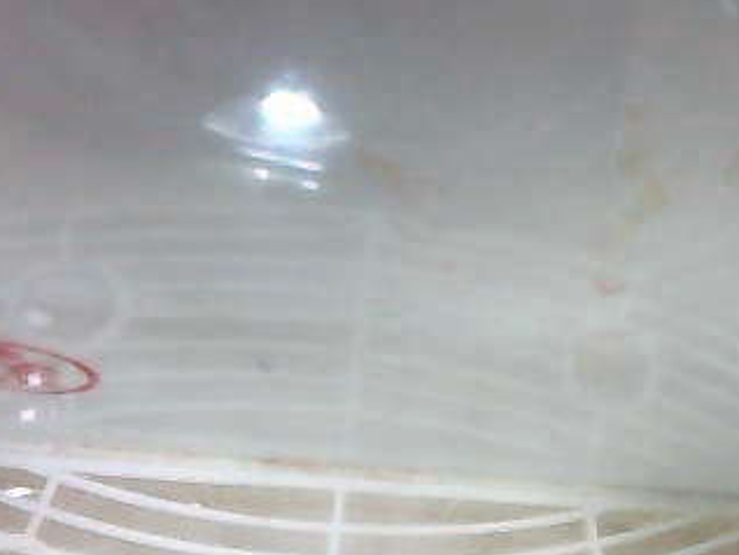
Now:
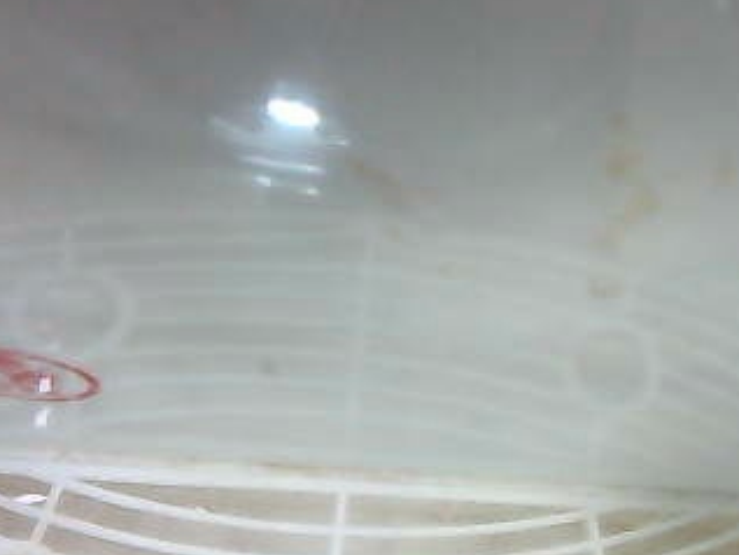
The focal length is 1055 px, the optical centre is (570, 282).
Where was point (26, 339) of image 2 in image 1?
[24, 331]
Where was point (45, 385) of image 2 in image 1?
[42, 378]
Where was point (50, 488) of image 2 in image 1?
[46, 482]
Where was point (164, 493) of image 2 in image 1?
[160, 488]
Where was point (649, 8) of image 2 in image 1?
[662, 1]
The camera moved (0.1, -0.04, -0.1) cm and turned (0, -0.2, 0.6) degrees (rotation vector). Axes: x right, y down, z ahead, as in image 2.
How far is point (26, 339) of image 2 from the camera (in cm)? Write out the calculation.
In image 1: (24, 331)
Lens distortion: small
With the camera's turn undone = (24, 331) rotated by (0, 0.2, -0.6) degrees = (29, 337)
Parallax in x = 29 − 26 = 3 px, too small to triangulate
Depth ≈ 16.0 cm
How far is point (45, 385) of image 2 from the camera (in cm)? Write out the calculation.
In image 1: (42, 378)
Lens distortion: small
With the camera's turn undone = (42, 378) rotated by (0, 0.2, -0.6) degrees = (48, 383)
Parallax in x = 48 − 45 = 3 px, too small to triangulate
Depth ≈ 18.1 cm
